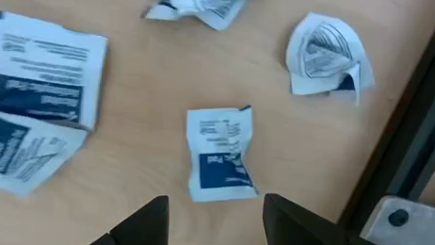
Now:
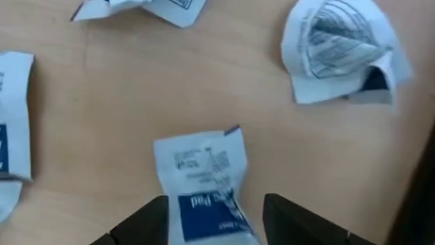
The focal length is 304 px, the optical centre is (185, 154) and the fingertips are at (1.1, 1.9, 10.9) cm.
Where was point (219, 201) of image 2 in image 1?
[228, 160]
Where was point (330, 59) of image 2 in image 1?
[318, 65]
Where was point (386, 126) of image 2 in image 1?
[353, 117]
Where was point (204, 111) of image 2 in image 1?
[226, 93]
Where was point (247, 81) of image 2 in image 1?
[258, 74]
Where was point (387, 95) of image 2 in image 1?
[354, 95]
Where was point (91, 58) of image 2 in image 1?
[149, 46]
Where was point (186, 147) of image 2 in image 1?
[210, 118]
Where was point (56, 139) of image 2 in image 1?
[116, 102]
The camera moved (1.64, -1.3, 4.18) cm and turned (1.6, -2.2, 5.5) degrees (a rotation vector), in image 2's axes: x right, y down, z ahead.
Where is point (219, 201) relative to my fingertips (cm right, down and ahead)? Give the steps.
Same point in image 1: (228, 160)
Lens distortion: small
With the camera's turn undone = (228, 160) rotated by (-1.6, 2.2, -5.5) degrees = (241, 164)
Disparity in y = 164 - 201 = -37 px
Pixels from centre = 164 - 154 = 10 px
Depth = (focal length * move down - pixels from centre * move ahead) / disparity = (304 * (-1.3) - 10 * 4.18) / (-37) = (-395.2 - 41.8) / (-37) = -437 / (-37) = 11.8 cm
Right of the camera = (x - centre x) * depth / focal length = (219 - 185) * 11.8 / 304 = 1.3 cm
Down from the camera = (y - centre y) * depth / focal length = (201 - 154) * 11.8 / 304 = 1.8 cm
From the fingertips = (right, down, depth) - fingertips = (1.3, 1.8, 11.8) - (1.1, 1.9, 10.9) = (0.2, -0.1, 0.9) cm
Between the fingers? maybe
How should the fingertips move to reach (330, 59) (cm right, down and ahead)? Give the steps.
Same point in image 1: (318, 65)
Lens distortion: small
With the camera's turn undone = (318, 65) rotated by (-1.6, 2.2, -5.5) degrees = (322, 60)
Disparity in x = 322 - 330 = -8 px, too small to triangulate
Depth ~ 9.9 cm
Right of the camera = (x - centre x) * depth / focal length = (330 - 185) * 9.9 / 304 = 4.7 cm
Down from the camera = (y - centre y) * depth / focal length = (59 - 154) * 9.9 / 304 = -3.1 cm
From the fingertips = (right, down, depth) - fingertips = (4.7, -3.1, 9.9) - (1.1, 1.9, 10.9) = (3.6, -5.0, -1.0) cm
Between the fingers? no
